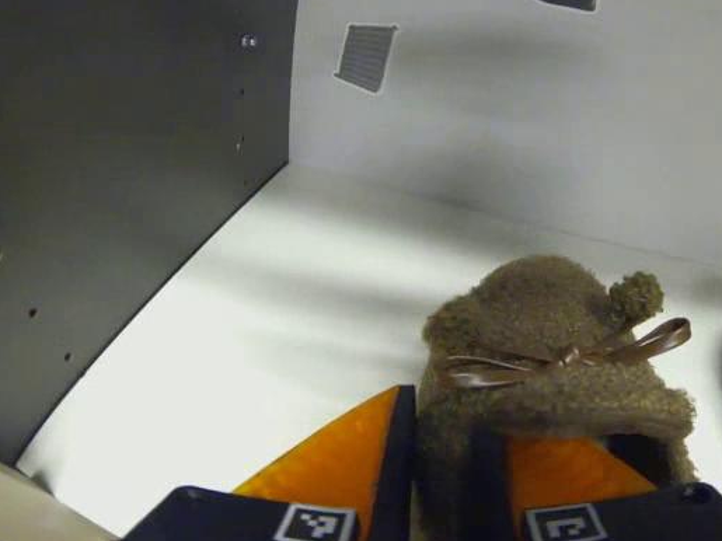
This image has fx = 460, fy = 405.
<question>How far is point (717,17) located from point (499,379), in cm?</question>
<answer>24.3 cm</answer>
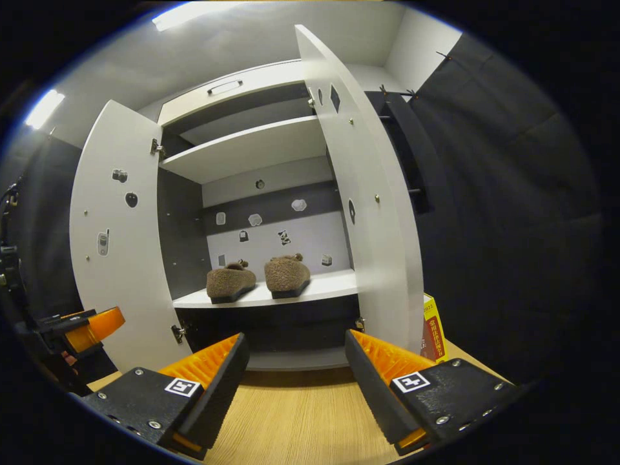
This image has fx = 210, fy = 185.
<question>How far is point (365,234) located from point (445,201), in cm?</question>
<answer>82.0 cm</answer>
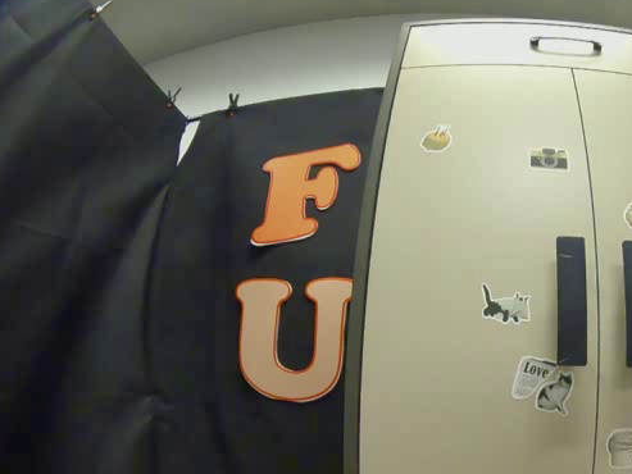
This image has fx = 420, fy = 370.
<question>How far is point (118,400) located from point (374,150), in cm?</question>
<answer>89.0 cm</answer>
